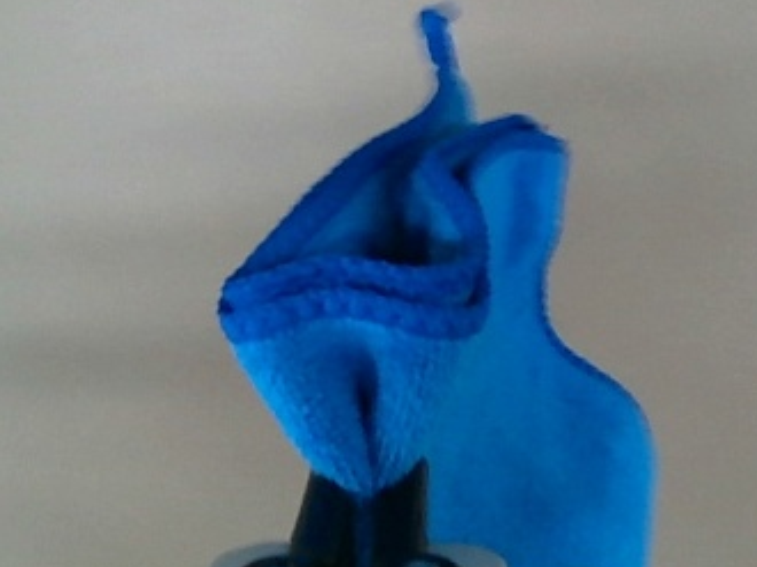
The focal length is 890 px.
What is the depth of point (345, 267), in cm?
14.2
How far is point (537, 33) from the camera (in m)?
0.456
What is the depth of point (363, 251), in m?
0.148
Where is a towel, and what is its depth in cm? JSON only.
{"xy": [384, 320], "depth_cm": 14.2}
